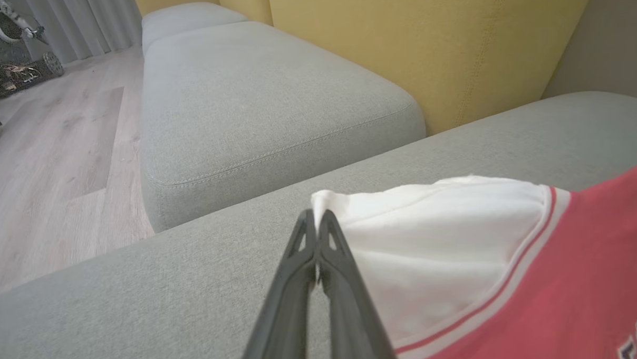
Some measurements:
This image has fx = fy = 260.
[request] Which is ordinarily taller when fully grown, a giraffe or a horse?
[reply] A fully grown giraffe is ordinarily taller than a horse.
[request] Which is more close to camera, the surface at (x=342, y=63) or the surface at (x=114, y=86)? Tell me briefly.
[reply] That would be the surface at (x=342, y=63).
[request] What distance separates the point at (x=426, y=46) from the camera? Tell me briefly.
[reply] Depth: 53.5 centimetres.
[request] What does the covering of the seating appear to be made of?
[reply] It appears to be made of woven fabric.
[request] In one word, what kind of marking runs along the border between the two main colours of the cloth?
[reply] Stripes
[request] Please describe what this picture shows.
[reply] A gripper is holding the edge of a red and white piece of clothing that lies on a grey sofa with yellow cushions, with a pale wood-look floor to the left.
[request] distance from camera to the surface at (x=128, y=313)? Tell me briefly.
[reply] Approximately 19.2 centimetres.
